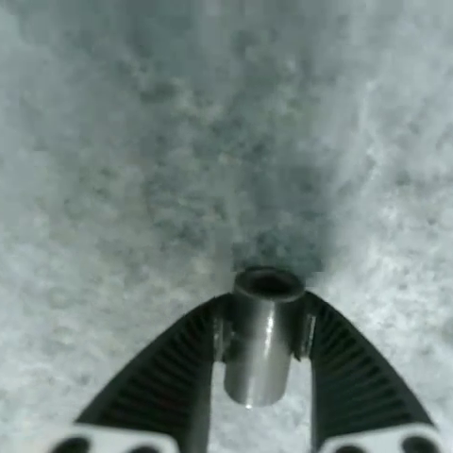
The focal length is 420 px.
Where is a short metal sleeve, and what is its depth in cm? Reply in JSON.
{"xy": [259, 352], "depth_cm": 11.1}
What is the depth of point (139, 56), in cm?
10.7
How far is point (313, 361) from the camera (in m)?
0.102
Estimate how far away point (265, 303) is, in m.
0.107
